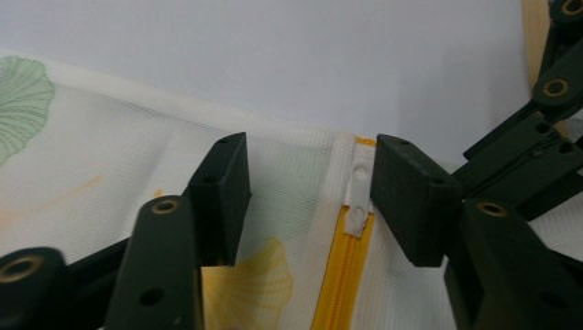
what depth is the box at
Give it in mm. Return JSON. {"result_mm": null}
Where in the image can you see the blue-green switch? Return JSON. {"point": null}
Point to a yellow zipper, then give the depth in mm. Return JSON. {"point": [344, 274], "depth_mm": 99}
